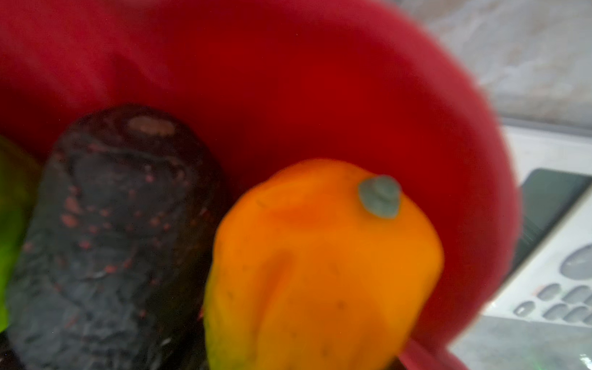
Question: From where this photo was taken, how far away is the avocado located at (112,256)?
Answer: Approximately 4.8 cm

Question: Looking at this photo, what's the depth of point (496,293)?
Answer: Approximately 10.9 cm

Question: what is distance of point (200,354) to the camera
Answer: Approximately 6.9 cm

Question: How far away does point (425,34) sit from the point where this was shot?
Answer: Approximately 7.2 cm

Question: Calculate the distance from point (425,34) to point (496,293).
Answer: Approximately 10.4 cm

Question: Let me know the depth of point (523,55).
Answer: Approximately 7.6 cm

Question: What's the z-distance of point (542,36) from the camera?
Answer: Approximately 7.4 cm

